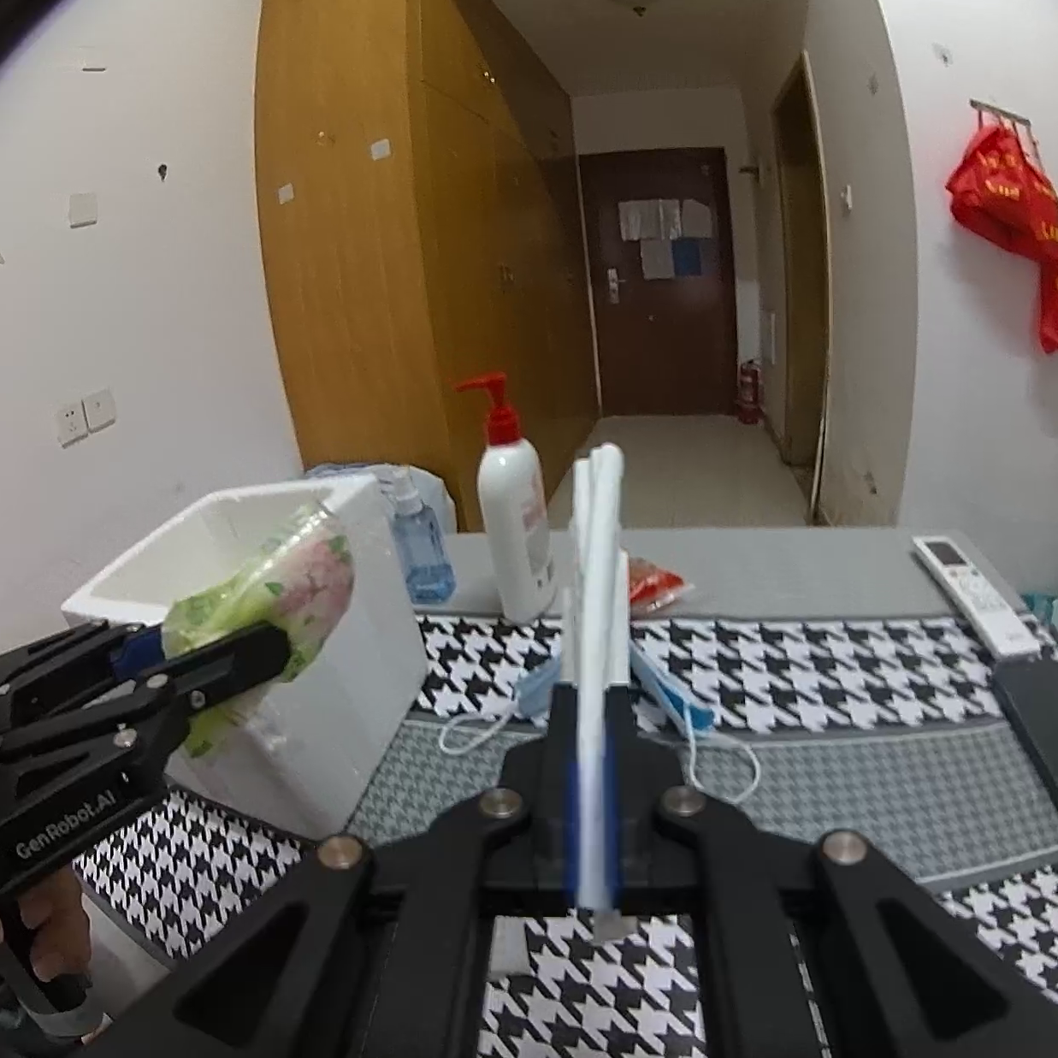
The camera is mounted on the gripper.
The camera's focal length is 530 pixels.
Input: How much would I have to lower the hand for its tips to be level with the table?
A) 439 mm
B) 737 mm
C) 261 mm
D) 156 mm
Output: D)
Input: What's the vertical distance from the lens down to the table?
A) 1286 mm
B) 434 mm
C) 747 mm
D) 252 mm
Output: D)
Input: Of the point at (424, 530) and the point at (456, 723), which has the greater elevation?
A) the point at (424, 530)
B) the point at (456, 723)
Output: A)
